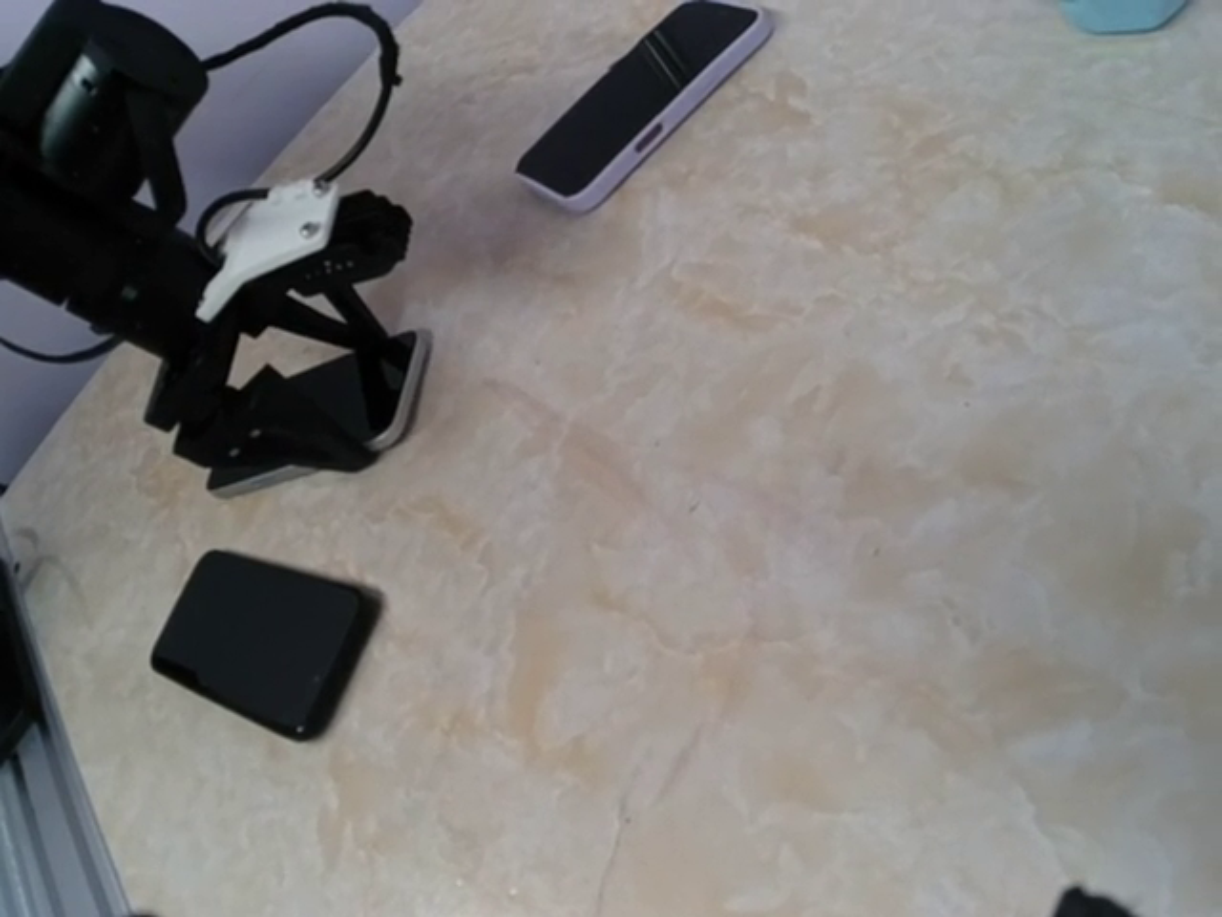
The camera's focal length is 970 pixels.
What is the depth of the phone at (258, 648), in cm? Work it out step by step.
Actual size ≈ 7.1 cm
Edges: (230, 709), (295, 570)
Apparent size = √((295 - 230)² + (709 - 570)²) = 153 px
Depth = focal length × actual size / apparent size = 970 × 7.1 / 153 = 45.0 cm
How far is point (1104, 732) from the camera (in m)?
0.244
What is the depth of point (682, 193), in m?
0.454
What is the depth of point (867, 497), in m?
0.321
